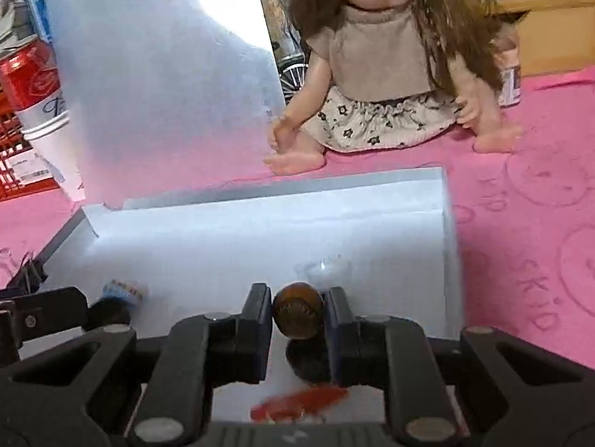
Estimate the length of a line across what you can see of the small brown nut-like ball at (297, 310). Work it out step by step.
Actual size: about 1.8 cm
Edge pixels: (297, 282), (297, 338)
Size in the image = 338 - 282 = 56 px
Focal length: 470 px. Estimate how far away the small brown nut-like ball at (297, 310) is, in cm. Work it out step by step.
Depth = focal length * actual size / size in the image = 470 * 1.8 / 56 = 15.1 cm
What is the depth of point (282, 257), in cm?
29.8
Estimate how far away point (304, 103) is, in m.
0.413
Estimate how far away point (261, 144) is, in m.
0.424
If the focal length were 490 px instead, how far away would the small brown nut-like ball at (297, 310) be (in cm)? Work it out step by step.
Depth = focal length * actual size / size in the image = 490 * 1.8 / 56 = 15.8 cm
